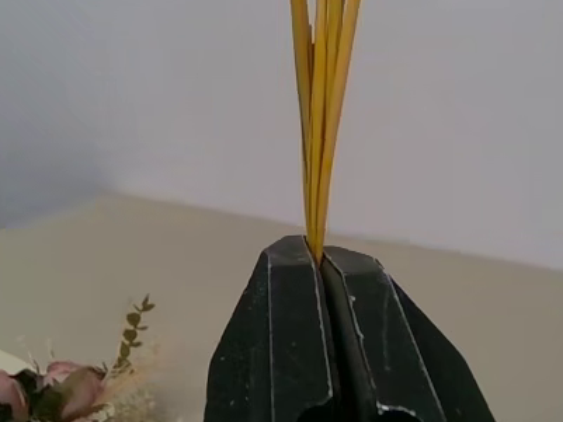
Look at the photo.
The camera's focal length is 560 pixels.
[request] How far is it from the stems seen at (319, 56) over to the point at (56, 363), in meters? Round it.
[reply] Approximately 0.30 meters
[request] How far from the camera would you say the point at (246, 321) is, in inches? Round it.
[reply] Approximately 3 inches
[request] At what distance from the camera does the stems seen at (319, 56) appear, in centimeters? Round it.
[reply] Approximately 8 centimeters
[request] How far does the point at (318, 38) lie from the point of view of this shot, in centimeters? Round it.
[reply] Approximately 8 centimeters
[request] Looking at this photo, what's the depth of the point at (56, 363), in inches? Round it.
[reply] Approximately 13 inches
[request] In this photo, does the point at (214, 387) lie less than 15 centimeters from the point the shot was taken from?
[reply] Yes
